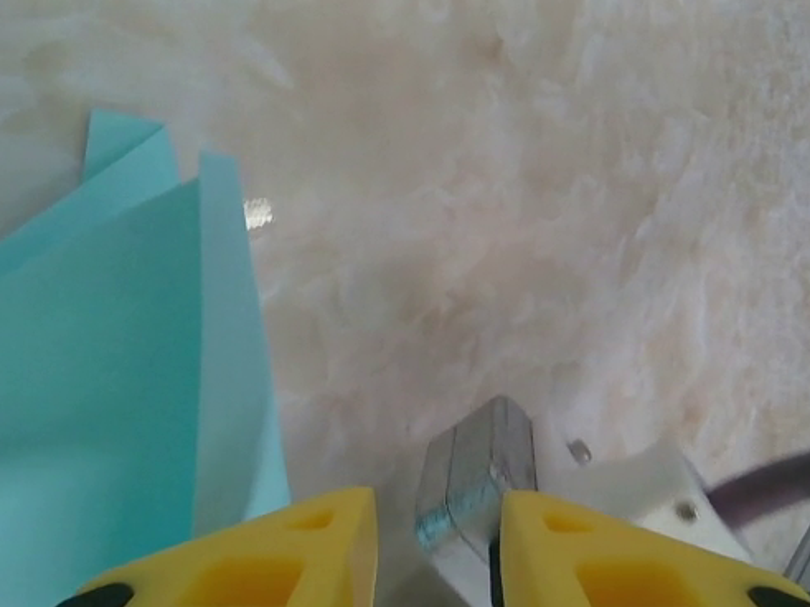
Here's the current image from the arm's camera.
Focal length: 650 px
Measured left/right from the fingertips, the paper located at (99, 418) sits 0.069 meters to the left.
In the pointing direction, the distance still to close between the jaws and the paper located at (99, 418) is 0.035 meters.
